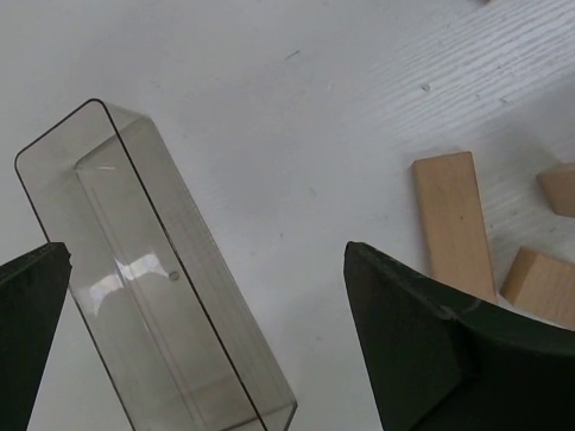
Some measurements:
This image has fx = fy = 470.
**Question:** For someone facing the camera, would it be right to tell them the narrow wood block at column 446, row 179 is on their right compared to the small block at column 551, row 289?
A: no B: yes
**Answer:** B

**Question:** Which half of the photo would you search to find the small block at column 551, row 289, left or right?
A: right B: left
**Answer:** A

